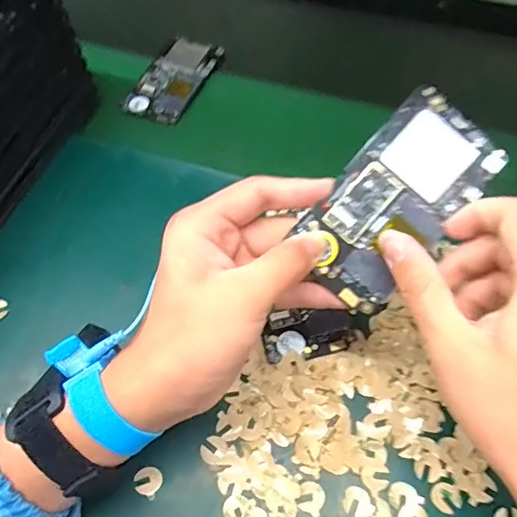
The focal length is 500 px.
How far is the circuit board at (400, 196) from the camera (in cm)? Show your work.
Edges: (467, 118), (323, 286)
Actual span ≈ 12.7 cm
Span in the image = √((467 − 323)² + (286 − 118)²) = 221 px
Depth = focal length × actual span ÷ span in the image = 500 × 12.7 ÷ 221 = 28.7 cm
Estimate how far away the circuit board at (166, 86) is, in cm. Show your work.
Edges: (123, 110), (223, 48)
Actual span ≈ 12.4 cm
Span in the image = √((223 − 123)² + (110 − 48)²) = 118 px
Depth = focal length × actual span ÷ span in the image = 500 × 12.4 ÷ 118 = 52.5 cm
